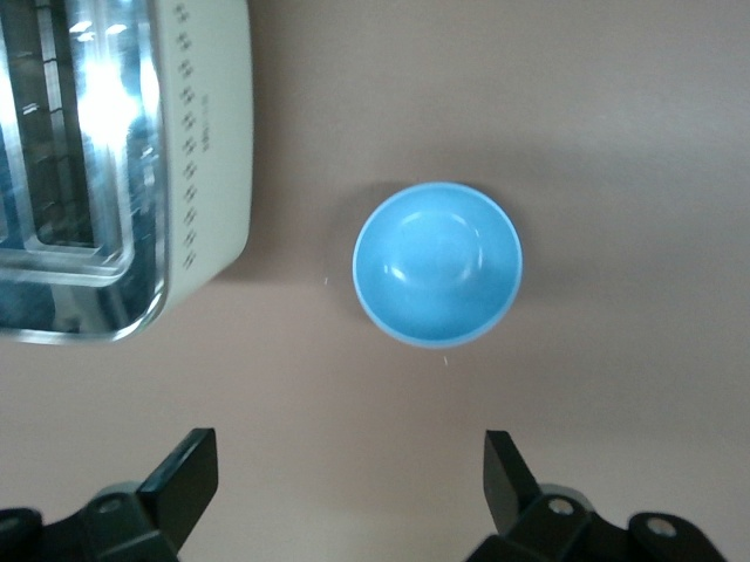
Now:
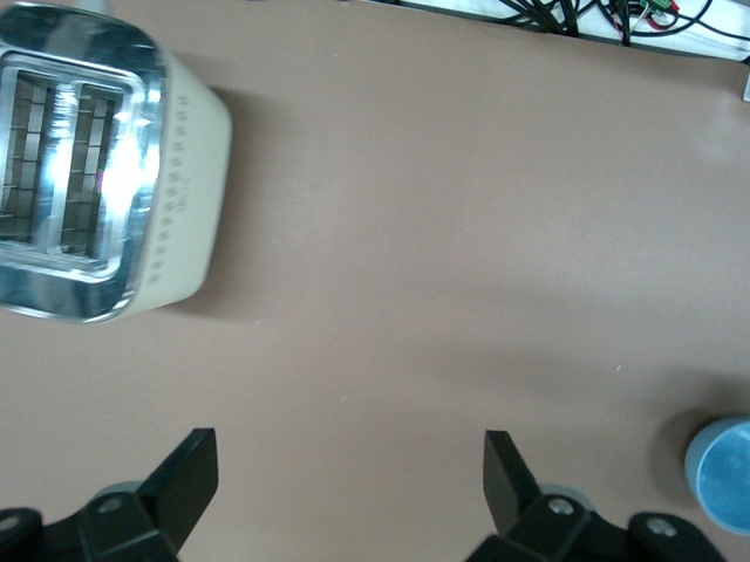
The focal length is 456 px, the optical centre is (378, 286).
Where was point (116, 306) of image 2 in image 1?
[149, 306]
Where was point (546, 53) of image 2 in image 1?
out of view
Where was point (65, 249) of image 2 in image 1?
[47, 238]
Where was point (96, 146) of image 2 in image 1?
[51, 62]
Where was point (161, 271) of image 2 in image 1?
[195, 245]
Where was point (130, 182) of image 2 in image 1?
[119, 115]
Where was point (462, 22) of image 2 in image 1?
out of view
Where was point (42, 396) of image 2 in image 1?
[86, 396]
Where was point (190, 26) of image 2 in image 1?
out of view
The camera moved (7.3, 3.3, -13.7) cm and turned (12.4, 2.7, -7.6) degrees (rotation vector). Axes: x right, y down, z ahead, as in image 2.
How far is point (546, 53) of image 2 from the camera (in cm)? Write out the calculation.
Match in image 1: out of view, so can't triangulate
Depth ≈ 52.6 cm
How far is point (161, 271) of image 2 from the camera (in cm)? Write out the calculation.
Match in image 1: (195, 245)
Lens distortion: small
Without the rotation = (195, 245) rotated by (-12.4, -2.7, 7.6) degrees = (171, 318)
Disparity in y = 318 - 271 = 47 px
Pixels from centre = 318 - 286 = 32 px
Depth = (focal length · move down - pixels from centre · move ahead) / disparity = (456 · 3.3 - 32 · (-13.7)) / 47 = (1504.8 - (-438.4)) / 47 = 1943.2 / 47 = 41.3 cm
